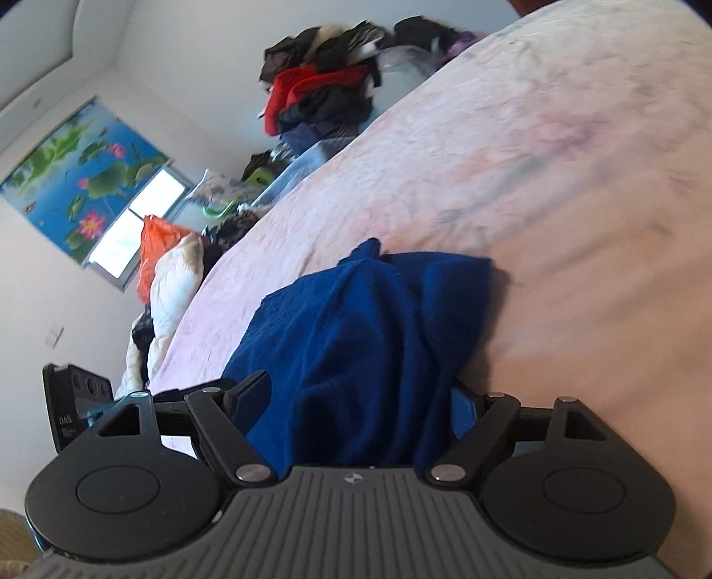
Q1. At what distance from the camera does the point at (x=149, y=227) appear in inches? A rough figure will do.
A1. Close to 50 inches.

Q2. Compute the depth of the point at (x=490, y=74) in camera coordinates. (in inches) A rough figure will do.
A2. The point at (x=490, y=74) sits about 12 inches away.

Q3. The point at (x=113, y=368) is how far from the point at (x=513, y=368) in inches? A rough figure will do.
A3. They're about 97 inches apart.

